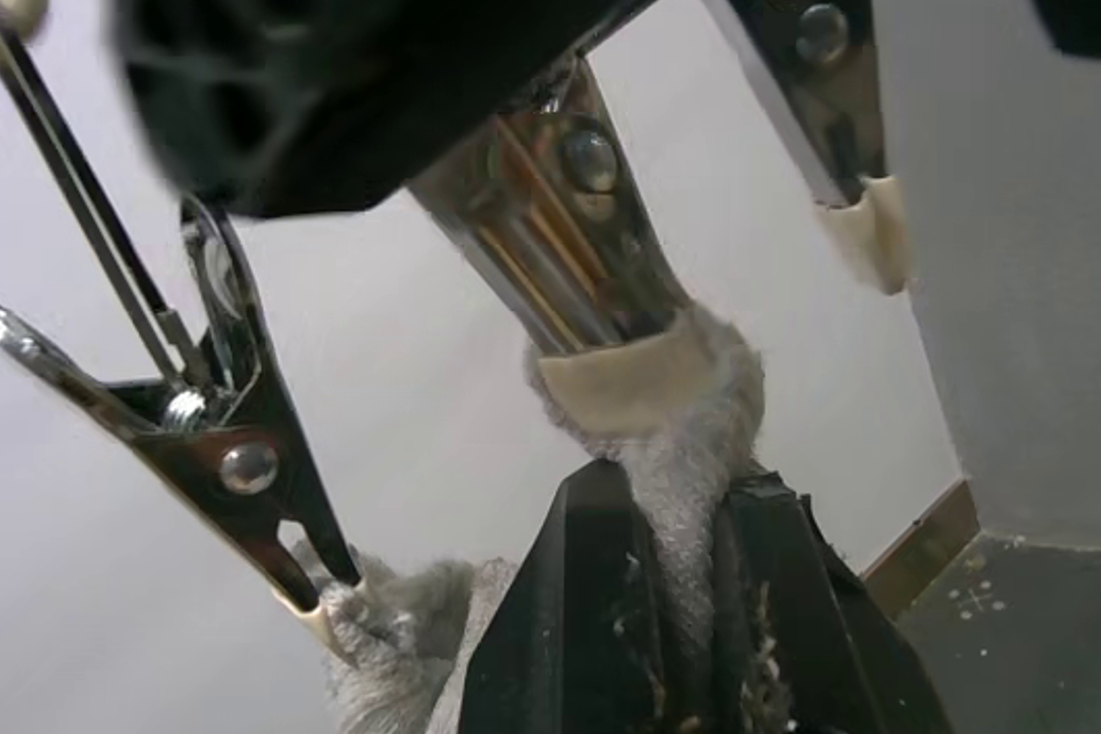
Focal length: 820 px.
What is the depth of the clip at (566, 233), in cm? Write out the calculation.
True size ≈ 2.0 cm
Endpoints: (495, 291), (634, 179)
Size in pixels = √((634 - 495)² + (291 - 179)²) = 179 px
Distance = focal length × true size / size in pixels = 820 × 2.0 / 179 = 9.2 cm
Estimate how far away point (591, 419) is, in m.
0.094
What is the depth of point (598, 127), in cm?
8.8
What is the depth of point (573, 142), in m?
0.087
